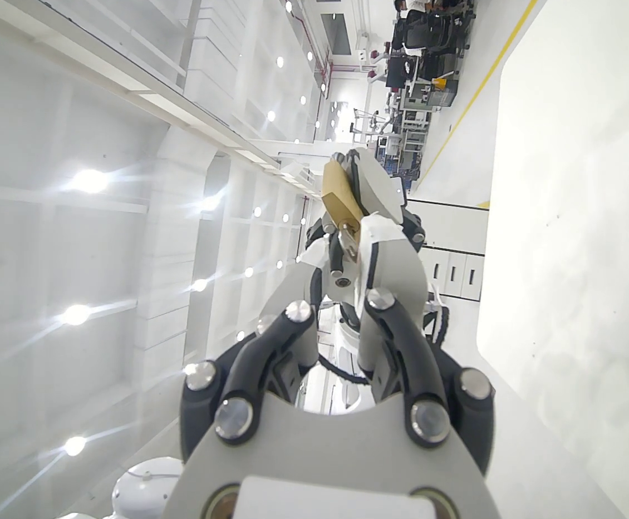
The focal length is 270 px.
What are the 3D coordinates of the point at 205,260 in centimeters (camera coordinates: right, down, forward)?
(-172.0, -1.0, 427.3)

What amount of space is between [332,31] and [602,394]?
7334 mm

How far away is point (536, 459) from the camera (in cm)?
114.6

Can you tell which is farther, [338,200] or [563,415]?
[563,415]

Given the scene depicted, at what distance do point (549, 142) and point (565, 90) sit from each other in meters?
0.066

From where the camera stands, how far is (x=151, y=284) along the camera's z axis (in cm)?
338.0

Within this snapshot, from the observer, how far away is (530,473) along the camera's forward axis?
1.163 metres

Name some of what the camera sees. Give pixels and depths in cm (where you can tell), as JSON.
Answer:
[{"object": "padlock", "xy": [339, 193], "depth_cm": 13.5}, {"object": "key", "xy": [348, 237]}, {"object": "white table", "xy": [578, 178], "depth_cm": 27.4}]

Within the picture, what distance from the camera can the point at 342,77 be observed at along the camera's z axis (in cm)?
566.1

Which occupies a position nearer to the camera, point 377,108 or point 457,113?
point 457,113

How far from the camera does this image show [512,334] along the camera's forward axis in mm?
399

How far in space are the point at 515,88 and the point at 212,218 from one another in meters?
4.289

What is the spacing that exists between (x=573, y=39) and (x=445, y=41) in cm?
398.2

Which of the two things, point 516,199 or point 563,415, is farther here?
point 516,199

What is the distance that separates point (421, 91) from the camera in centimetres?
368.7

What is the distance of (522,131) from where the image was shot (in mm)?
408

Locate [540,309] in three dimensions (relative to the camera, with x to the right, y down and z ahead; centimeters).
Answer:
(29.8, 6.6, 33.7)

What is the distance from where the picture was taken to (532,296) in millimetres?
354
